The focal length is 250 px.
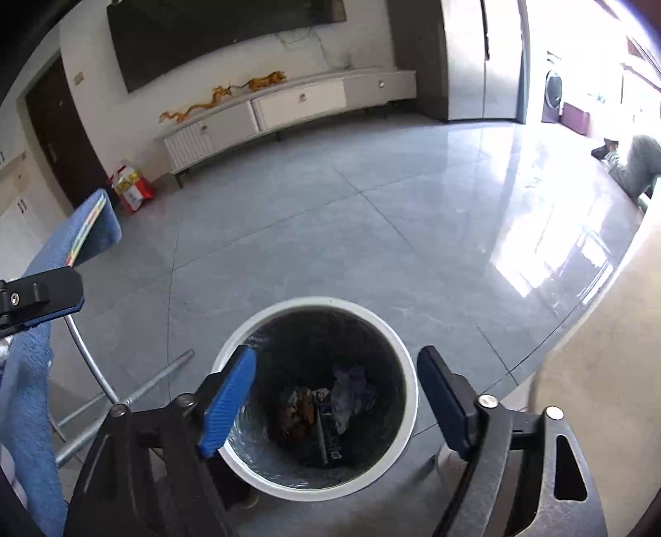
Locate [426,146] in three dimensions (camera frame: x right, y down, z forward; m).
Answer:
(0.480, -0.715, 1.157)

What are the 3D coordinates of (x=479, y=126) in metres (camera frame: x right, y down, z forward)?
(1.030, -1.111, 1.366)

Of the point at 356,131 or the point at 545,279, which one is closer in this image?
the point at 545,279

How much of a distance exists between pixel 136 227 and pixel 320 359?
1.509 metres

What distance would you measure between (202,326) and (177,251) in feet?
1.496

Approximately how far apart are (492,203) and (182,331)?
3.757 ft

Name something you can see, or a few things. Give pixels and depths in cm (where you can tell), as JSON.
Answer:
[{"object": "trash", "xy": [326, 409], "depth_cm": 38.4}, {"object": "grey tiled floor", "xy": [331, 214], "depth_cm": 86.4}, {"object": "red-and-white bag", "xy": [130, 189], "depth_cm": 123.7}, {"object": "long white cabinet", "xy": [289, 111], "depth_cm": 130.4}, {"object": "blue cloth", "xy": [29, 372]}]

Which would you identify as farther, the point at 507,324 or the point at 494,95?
the point at 494,95

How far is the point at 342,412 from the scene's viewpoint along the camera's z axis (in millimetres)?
378

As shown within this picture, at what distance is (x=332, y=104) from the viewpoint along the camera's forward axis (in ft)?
4.451

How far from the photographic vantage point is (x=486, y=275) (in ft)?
2.003

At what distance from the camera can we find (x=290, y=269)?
2.385ft

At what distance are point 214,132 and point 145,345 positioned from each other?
1250mm

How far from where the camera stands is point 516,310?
530 millimetres

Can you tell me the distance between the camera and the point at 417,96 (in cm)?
145.9

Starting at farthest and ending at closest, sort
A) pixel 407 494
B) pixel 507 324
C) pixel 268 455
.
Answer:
pixel 507 324
pixel 407 494
pixel 268 455

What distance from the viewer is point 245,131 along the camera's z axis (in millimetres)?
1296

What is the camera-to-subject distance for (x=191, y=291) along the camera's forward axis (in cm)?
74.4
